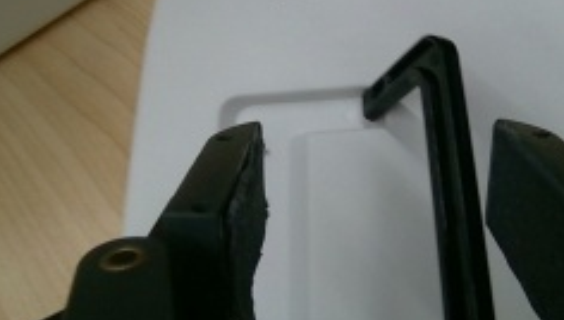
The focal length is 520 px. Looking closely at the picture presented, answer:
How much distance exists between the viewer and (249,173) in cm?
9.0

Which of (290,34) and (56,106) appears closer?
(290,34)

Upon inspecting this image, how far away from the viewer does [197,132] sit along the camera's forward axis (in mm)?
189

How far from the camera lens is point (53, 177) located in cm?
22.5

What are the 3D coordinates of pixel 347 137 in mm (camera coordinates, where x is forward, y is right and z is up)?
(183, 24, 8)

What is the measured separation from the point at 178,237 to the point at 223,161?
0.063 ft

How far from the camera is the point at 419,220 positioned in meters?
0.169

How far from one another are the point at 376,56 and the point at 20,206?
15.6 cm

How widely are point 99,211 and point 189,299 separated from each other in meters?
0.150

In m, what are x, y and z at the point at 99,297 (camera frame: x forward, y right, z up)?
(0.065, -0.021, -0.016)

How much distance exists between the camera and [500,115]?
0.173m

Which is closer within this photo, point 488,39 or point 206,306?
point 206,306

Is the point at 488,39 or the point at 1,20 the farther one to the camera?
the point at 1,20

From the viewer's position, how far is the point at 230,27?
199mm

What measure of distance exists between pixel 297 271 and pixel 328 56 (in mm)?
77

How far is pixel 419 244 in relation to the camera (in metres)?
0.168

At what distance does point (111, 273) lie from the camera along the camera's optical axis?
0.068 metres
